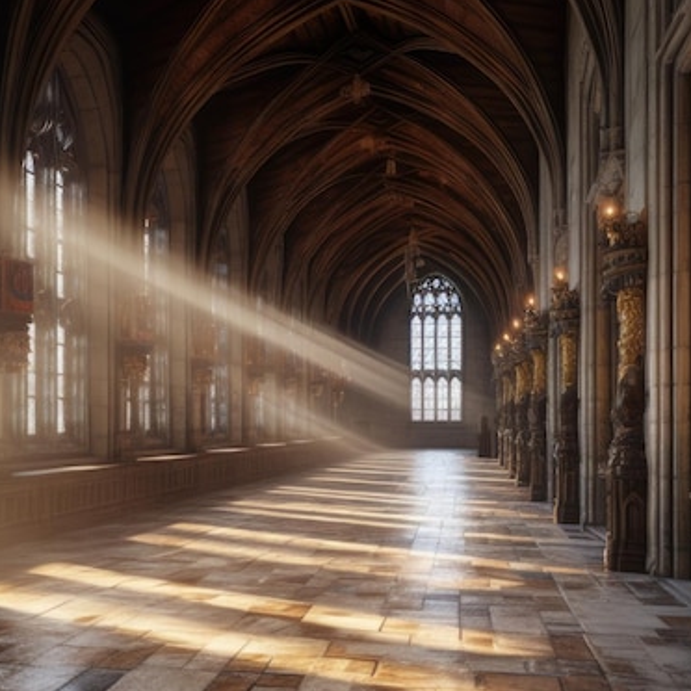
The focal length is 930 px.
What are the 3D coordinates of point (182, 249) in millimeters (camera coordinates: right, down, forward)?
(-3526, -2063, 20005)

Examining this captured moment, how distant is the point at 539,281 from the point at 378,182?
12.0 m

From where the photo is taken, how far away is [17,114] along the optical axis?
11481 mm

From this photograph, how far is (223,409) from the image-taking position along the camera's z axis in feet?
78.1

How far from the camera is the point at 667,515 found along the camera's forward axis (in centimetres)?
817

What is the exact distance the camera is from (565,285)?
13.3m

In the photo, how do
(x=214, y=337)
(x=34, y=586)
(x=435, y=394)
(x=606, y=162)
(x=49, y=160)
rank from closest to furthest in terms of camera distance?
(x=34, y=586) → (x=606, y=162) → (x=49, y=160) → (x=214, y=337) → (x=435, y=394)

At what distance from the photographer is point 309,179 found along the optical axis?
2569 centimetres

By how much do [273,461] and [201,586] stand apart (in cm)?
1745

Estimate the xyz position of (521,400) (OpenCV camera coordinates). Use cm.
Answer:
(423, 135, 2289)

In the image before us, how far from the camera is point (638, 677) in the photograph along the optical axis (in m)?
5.07

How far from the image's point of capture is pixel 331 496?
1768 cm

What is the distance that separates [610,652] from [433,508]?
31.4 feet

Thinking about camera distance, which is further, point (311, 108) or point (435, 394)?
point (435, 394)

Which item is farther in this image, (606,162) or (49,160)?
(49,160)

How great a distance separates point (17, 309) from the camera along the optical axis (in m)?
11.0

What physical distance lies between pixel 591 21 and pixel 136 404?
10499mm

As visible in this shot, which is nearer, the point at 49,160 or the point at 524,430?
the point at 49,160

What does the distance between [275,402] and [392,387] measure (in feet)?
59.0

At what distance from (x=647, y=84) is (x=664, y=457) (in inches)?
141

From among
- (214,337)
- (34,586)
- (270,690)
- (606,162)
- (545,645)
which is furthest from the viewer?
(214,337)

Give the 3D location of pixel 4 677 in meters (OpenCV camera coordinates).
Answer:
(-1.82, 1.78, 4.76)

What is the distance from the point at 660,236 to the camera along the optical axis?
840cm
